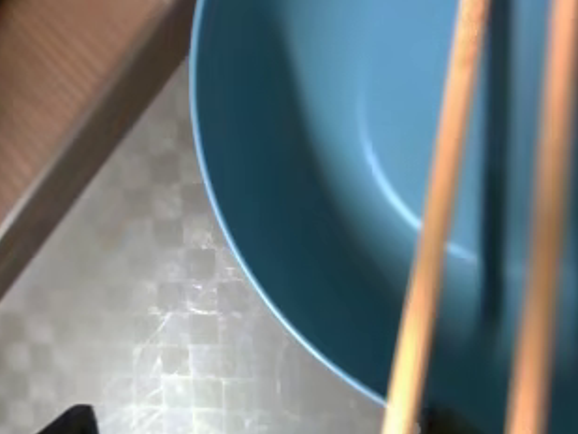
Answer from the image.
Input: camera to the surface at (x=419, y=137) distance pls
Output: Roughly 0.206m.
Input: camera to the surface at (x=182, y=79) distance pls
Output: Roughly 0.229m.
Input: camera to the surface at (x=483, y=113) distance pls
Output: Roughly 0.202m.
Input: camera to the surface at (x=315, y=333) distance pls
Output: Roughly 0.176m.
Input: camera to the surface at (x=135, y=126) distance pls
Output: Roughly 0.234m.
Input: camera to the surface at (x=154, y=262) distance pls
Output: Roughly 0.234m.
